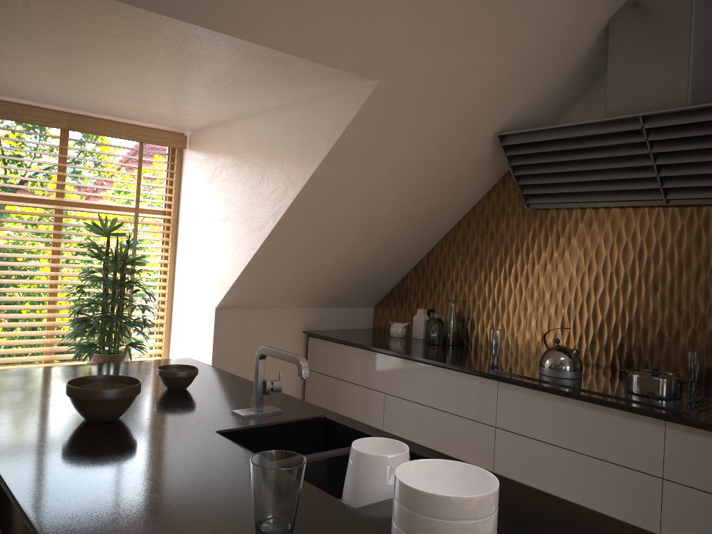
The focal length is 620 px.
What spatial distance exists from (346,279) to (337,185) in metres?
0.99

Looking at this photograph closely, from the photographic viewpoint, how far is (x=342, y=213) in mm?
3334

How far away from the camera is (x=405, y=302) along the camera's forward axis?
4208 millimetres

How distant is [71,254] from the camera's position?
148 inches

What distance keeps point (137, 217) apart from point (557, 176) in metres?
2.53

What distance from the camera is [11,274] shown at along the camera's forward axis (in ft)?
11.2

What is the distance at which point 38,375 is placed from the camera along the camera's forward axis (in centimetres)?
233

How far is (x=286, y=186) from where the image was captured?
124 inches

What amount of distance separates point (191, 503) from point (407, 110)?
205cm

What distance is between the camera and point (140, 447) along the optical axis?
5.18ft

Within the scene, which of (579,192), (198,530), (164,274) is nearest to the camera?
(198,530)

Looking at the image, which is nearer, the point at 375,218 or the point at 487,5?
the point at 487,5

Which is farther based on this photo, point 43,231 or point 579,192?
point 43,231

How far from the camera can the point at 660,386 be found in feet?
8.17

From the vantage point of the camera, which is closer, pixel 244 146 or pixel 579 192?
pixel 579 192

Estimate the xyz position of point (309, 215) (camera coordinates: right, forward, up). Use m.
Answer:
(-0.24, 3.24, 0.13)

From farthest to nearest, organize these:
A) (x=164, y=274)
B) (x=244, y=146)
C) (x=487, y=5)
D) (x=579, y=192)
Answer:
(x=164, y=274) > (x=244, y=146) > (x=579, y=192) > (x=487, y=5)

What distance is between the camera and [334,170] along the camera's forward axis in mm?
3007

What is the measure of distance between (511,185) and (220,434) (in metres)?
2.43

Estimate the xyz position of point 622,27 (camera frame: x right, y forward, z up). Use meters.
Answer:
(1.22, 2.82, 0.98)

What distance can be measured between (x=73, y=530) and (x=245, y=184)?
251 centimetres

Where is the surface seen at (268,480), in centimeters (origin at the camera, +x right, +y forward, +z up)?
(-15, 108, -42)

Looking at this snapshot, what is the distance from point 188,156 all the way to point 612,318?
9.02ft
